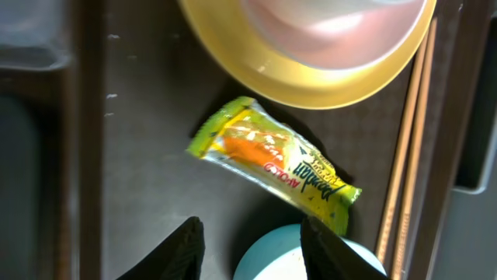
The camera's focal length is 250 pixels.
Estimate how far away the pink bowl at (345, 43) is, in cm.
14.5
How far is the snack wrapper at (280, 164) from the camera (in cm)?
18.3
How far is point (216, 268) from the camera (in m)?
0.195
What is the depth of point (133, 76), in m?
0.158
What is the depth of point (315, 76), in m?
0.178
